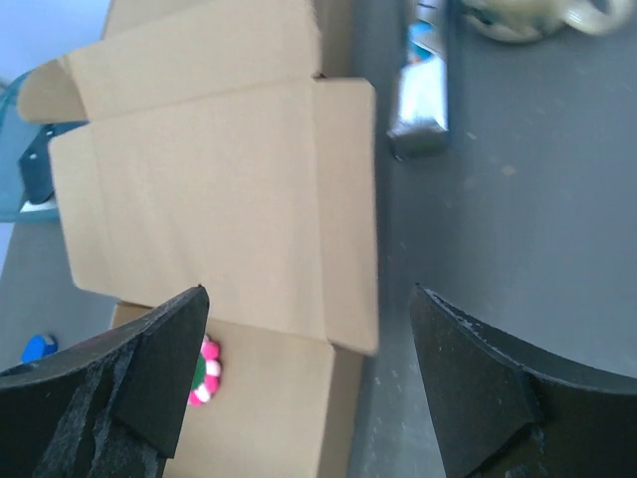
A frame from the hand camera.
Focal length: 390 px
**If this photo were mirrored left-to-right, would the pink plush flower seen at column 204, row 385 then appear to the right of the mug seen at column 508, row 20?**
yes

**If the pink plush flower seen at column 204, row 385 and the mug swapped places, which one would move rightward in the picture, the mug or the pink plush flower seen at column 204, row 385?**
the pink plush flower

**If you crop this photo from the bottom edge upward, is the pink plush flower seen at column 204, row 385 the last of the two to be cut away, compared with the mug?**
no

